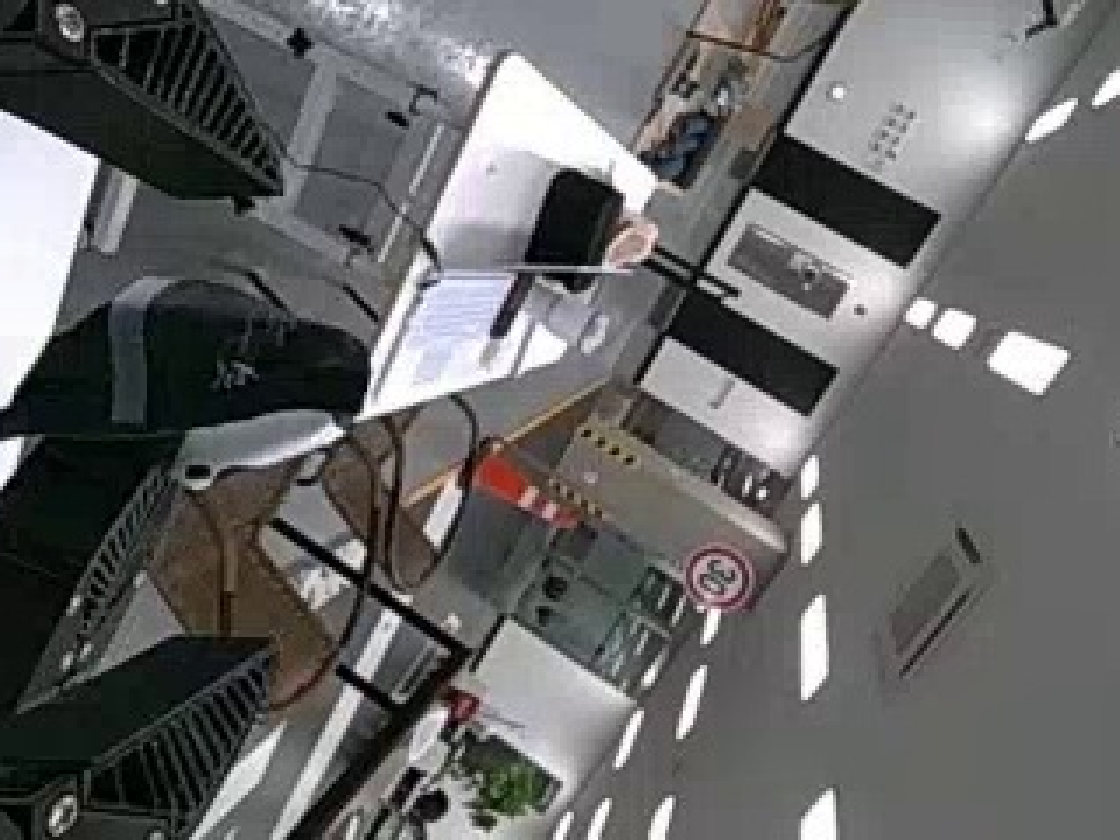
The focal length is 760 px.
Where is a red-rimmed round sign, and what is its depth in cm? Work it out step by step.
Position in the image: (719, 568)
Edge pixels: (694, 554), (744, 604)
Size in the image = √((744 - 694)² + (604 - 554)²) = 71 px
True size ≈ 45.3 cm
Depth = focal length × true size / size in the image = 760 × 45.3 / 71 = 484.9 cm
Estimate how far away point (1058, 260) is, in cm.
526.6
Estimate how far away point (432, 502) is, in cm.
483.8
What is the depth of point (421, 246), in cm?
107.7
